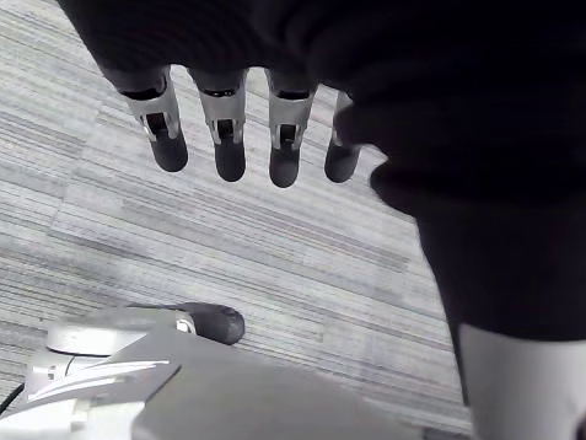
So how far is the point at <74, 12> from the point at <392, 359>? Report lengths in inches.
approx. 26.7 inches
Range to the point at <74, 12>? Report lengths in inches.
approx. 3.8 inches
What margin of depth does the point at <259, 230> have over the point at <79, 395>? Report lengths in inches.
approx. 19.9 inches
